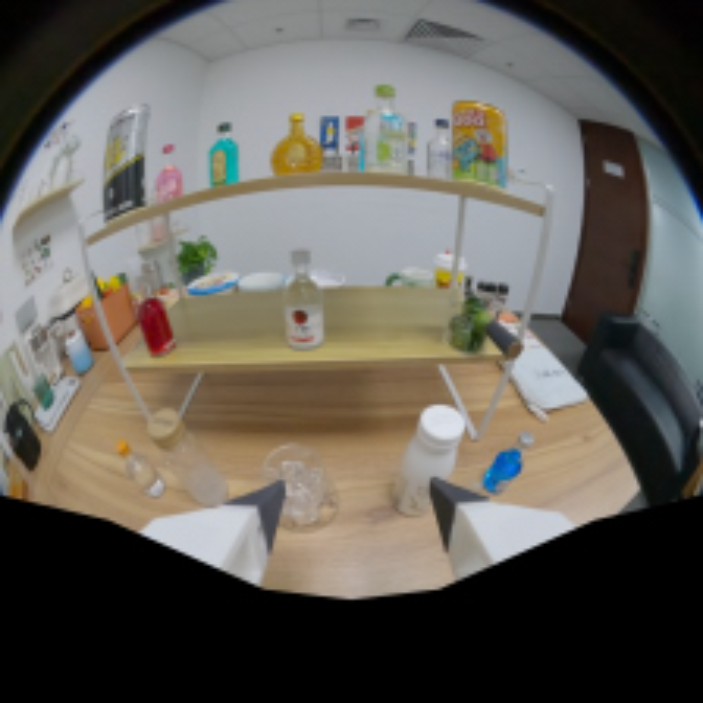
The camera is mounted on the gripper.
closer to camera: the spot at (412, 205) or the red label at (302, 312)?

the red label at (302, 312)

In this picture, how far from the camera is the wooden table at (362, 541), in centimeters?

about 25.5 cm

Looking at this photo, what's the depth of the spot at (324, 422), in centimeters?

about 40.7 cm

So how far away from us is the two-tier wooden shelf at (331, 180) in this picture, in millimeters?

about 172 mm

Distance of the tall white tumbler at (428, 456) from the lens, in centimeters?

about 21.8 cm

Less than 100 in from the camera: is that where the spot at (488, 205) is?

yep

